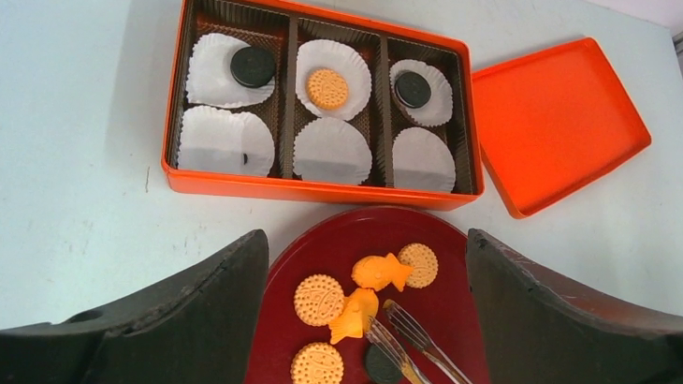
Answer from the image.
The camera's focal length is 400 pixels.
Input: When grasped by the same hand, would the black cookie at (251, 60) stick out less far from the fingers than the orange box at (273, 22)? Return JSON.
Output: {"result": "yes"}
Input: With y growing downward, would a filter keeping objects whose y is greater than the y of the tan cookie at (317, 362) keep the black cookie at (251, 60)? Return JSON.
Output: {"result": "no"}
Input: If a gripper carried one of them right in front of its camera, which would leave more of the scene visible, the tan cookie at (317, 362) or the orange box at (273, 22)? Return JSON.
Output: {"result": "the tan cookie"}
